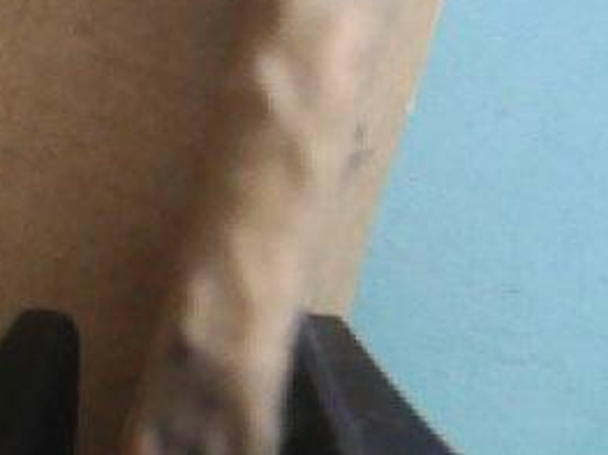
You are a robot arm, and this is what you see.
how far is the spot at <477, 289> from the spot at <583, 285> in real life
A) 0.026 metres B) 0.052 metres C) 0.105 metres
A)
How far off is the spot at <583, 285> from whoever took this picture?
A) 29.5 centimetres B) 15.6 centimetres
A)
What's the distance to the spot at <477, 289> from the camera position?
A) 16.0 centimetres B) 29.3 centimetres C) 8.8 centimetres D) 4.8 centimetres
B)
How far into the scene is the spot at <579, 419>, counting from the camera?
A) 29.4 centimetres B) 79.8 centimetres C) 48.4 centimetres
A)
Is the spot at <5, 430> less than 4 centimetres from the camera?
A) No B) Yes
A)
